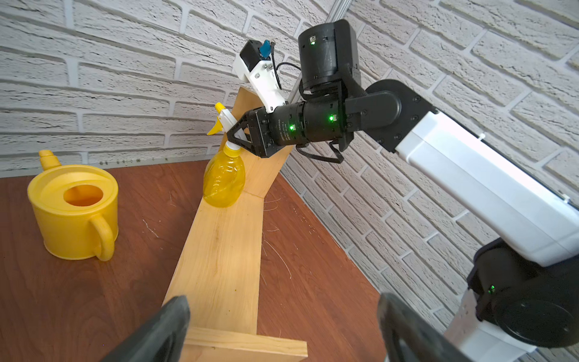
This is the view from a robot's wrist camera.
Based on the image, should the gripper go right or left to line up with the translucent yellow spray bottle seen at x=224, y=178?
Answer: left
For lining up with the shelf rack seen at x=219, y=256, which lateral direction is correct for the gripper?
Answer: left
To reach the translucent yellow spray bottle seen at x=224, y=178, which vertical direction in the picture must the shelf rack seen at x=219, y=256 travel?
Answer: up
